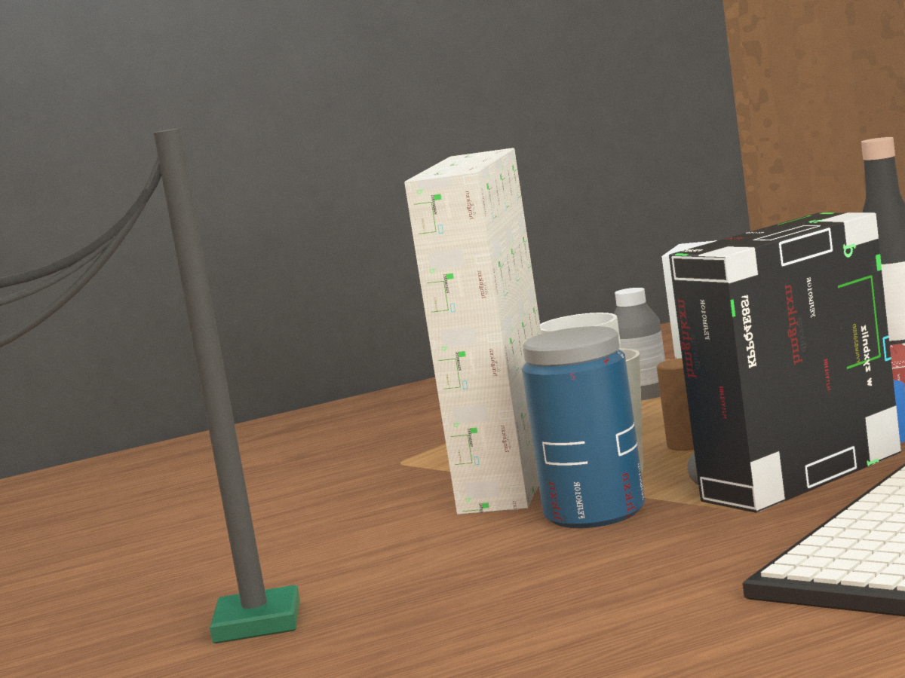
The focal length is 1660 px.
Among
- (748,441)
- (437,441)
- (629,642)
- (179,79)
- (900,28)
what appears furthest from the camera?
(900,28)

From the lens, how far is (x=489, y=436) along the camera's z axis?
136.6 cm

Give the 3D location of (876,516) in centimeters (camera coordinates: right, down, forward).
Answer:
(30.0, 12.6, 117.0)

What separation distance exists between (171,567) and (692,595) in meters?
0.464

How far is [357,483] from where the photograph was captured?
60.41 inches

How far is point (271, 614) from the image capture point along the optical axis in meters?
1.169

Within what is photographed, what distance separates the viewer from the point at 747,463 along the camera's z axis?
4.151 feet

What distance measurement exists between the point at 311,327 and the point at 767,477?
752 millimetres

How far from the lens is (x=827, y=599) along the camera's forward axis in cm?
105.8

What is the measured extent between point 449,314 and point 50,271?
1.132ft

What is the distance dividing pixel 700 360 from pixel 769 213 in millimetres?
3616

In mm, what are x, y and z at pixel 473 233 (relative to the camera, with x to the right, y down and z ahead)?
(17, -85, 1332)

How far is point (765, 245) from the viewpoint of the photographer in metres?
1.257

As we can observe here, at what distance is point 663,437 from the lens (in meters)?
1.528

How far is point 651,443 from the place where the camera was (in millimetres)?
1514

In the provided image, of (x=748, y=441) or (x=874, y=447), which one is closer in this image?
(x=748, y=441)

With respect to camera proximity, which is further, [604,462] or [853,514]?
[604,462]
